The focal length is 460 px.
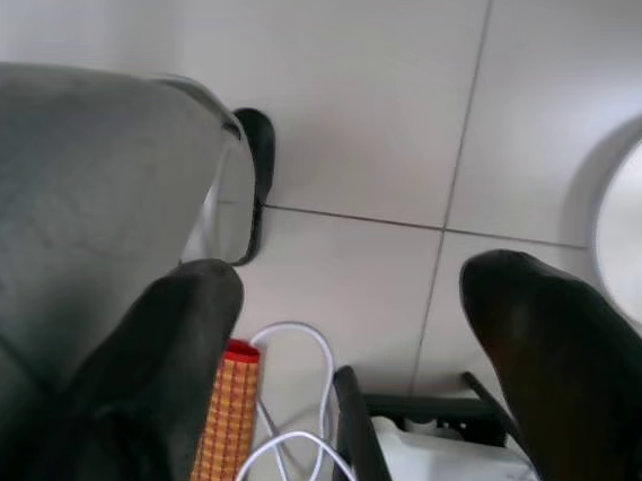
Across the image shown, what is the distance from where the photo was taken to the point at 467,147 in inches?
23.86

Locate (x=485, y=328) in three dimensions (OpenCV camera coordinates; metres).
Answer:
(0.034, 0.018, 0.095)

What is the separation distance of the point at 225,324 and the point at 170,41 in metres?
0.540

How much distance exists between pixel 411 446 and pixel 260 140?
16.42 inches

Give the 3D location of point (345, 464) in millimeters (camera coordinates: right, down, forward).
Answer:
(31, 286, 588)

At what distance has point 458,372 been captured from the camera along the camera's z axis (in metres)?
0.655

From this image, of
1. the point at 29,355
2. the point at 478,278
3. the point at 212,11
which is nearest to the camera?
the point at 29,355

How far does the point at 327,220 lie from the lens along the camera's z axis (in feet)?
2.017

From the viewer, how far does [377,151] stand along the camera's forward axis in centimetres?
59.9

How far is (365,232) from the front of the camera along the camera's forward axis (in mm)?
621

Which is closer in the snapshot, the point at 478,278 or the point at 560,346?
the point at 560,346

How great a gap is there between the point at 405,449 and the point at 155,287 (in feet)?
1.827

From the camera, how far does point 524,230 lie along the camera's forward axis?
2.030 feet

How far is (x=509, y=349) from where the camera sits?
8.5 cm

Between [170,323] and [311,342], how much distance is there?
58.6cm

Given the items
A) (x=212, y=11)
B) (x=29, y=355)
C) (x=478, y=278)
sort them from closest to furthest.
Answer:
(x=29, y=355) < (x=478, y=278) < (x=212, y=11)

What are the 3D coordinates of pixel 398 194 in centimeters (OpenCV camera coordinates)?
(10.2, -6.1, 60.5)

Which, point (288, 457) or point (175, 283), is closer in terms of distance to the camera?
point (175, 283)

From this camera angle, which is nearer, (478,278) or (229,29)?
(478,278)

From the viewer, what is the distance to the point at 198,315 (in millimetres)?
74

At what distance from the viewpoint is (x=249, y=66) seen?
0.559m

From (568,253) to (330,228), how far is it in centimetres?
32.4

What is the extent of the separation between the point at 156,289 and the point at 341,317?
57.2cm
